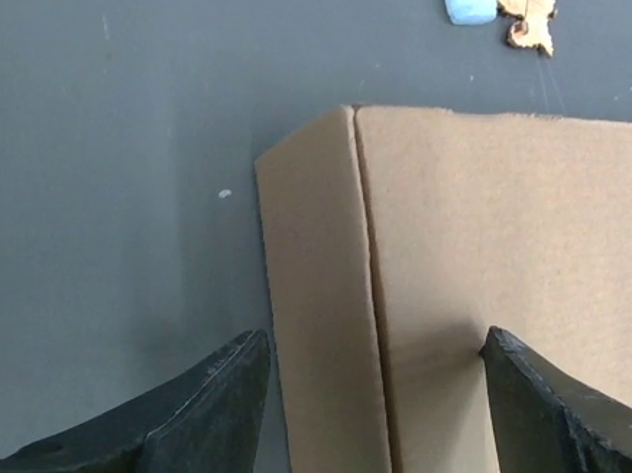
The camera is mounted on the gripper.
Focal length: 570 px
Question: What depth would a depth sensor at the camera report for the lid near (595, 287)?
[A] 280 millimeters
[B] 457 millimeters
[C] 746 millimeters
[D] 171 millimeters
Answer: D

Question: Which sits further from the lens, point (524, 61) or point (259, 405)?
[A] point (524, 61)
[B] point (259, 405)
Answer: A

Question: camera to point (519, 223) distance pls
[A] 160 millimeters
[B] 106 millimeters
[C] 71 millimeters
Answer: A

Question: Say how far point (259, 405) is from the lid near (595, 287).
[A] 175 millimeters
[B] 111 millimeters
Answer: B

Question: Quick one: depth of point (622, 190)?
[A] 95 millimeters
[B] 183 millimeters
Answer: B

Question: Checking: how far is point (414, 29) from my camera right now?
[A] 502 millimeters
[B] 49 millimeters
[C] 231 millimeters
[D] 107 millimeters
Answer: C

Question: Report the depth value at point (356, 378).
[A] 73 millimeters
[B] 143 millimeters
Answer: B

